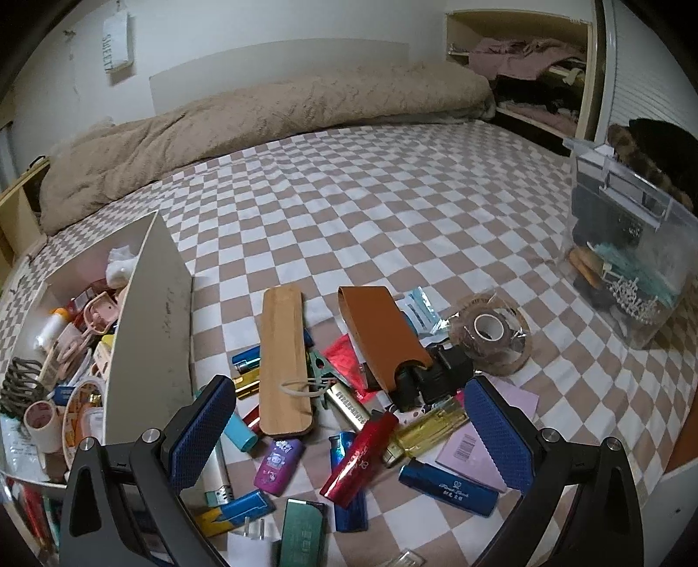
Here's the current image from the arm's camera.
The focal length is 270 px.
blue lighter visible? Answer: yes
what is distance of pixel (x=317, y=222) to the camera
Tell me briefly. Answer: Approximately 40.6 centimetres.
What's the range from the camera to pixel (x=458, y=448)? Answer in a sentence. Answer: I'd say 17.8 centimetres.
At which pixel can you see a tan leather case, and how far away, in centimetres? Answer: (x=381, y=332), 21.6 centimetres
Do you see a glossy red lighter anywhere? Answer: yes
